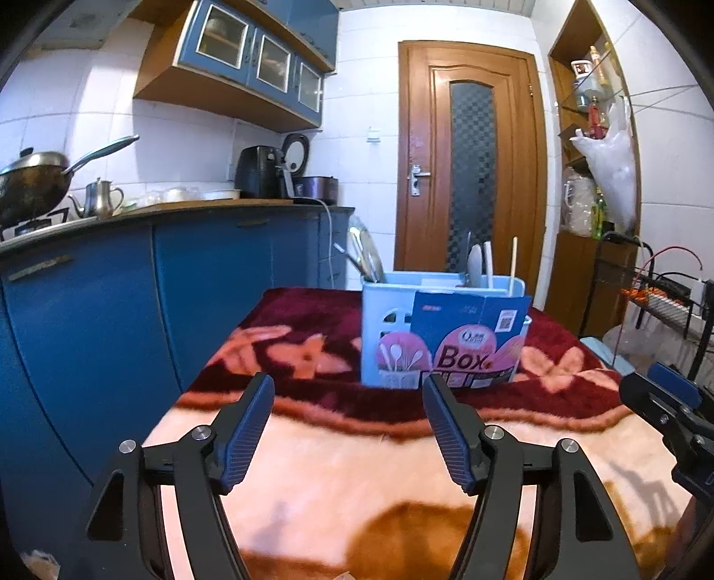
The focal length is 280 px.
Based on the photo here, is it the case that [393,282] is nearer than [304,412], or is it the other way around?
[304,412]

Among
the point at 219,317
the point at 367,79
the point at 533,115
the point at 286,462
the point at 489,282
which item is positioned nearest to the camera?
the point at 286,462

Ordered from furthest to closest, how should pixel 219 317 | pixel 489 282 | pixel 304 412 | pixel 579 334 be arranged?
pixel 219 317
pixel 579 334
pixel 489 282
pixel 304 412

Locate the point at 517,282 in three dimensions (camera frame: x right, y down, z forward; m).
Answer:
(0.200, -0.028, 0.288)

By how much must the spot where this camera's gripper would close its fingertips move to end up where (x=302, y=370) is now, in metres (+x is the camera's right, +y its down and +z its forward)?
(-0.058, 0.044, 0.192)

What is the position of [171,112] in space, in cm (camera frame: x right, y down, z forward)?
(-78.2, -83.7, 78.0)

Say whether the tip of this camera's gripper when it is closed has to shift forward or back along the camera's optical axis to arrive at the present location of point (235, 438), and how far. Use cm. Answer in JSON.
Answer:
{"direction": "back", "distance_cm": 5.8}

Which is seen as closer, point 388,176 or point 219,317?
point 219,317

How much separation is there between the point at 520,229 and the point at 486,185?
1.006 feet

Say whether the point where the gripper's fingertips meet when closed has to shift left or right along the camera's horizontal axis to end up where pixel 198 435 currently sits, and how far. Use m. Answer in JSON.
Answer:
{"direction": "left", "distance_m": 0.047}

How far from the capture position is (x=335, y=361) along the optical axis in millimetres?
331

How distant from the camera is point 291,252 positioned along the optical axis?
1.063 m

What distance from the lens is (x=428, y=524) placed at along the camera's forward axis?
0.127 m

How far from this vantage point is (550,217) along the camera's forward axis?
118.2 centimetres

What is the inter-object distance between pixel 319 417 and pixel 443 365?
12.8 centimetres

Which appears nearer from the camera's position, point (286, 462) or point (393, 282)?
point (286, 462)

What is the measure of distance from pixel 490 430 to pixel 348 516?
0.122m

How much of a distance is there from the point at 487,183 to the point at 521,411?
1414mm

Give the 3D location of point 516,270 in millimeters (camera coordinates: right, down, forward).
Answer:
(932, -199, 1347)

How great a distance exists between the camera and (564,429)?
18.6 cm

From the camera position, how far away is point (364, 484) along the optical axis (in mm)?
162

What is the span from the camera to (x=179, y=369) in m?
0.606

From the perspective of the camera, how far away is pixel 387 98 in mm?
1280

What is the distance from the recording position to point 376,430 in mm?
213

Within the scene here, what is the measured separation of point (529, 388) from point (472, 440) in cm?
25.4

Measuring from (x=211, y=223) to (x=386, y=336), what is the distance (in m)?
0.615

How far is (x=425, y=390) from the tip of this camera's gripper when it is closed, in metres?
0.037
